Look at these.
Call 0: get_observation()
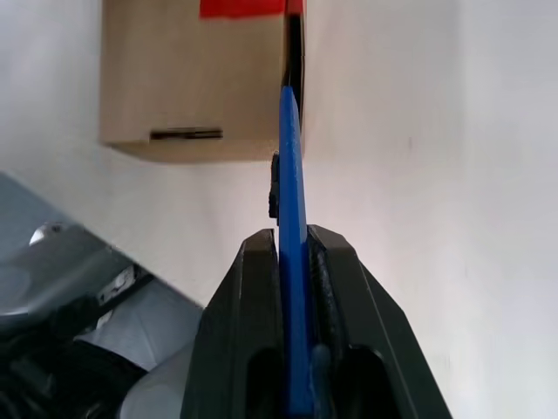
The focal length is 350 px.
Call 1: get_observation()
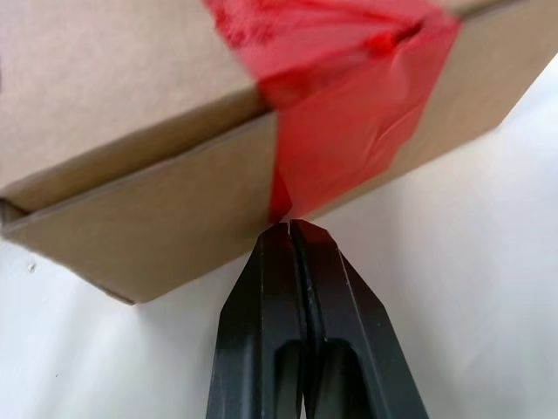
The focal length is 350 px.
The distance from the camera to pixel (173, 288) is 0.096 metres.
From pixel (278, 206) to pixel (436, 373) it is 0.058 metres.
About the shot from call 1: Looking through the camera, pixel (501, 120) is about 0.114 metres away.
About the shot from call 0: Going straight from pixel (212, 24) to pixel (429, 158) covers 0.131 metres.
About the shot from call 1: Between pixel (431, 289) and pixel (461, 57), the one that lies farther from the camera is pixel (431, 289).
